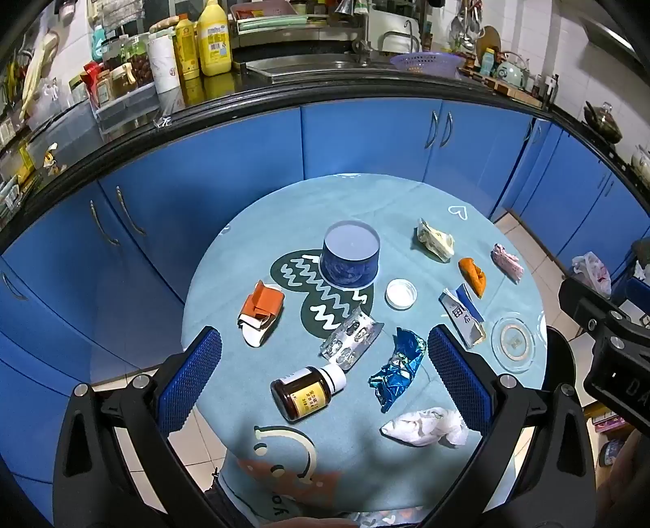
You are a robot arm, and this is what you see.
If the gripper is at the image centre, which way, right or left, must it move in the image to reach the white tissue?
right

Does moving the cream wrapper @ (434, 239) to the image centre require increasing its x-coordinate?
no

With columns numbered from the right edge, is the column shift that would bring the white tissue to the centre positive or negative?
positive

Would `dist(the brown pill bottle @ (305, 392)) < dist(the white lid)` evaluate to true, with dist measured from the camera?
yes

